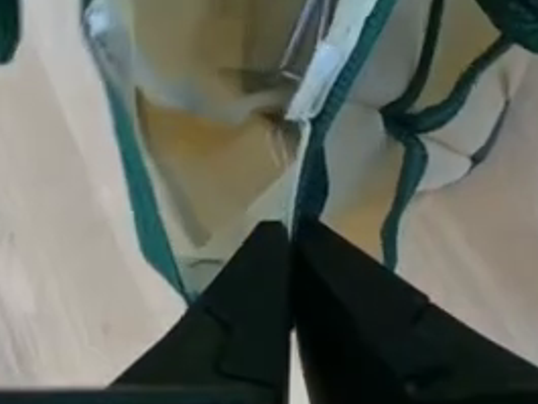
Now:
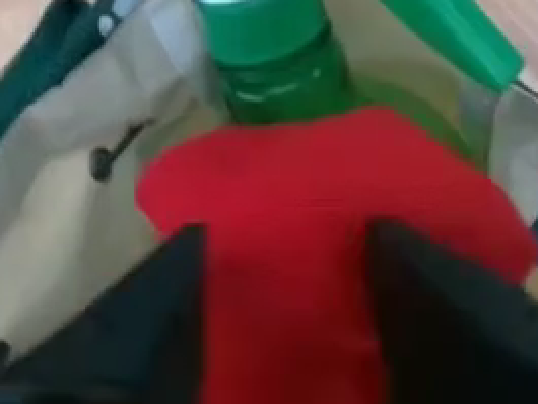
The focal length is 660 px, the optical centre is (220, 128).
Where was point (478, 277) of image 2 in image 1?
on the gripper
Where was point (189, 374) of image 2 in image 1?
on the gripper
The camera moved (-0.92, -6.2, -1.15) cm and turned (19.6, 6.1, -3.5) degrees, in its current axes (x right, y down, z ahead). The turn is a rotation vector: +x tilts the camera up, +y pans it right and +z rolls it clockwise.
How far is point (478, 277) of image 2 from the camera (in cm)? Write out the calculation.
Same point in image 1: it moves with the camera, so can't triangulate
Depth ≈ 8.1 cm
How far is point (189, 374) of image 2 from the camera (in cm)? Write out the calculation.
Same point in image 1: it moves with the camera, so can't triangulate
Depth ≈ 8.3 cm
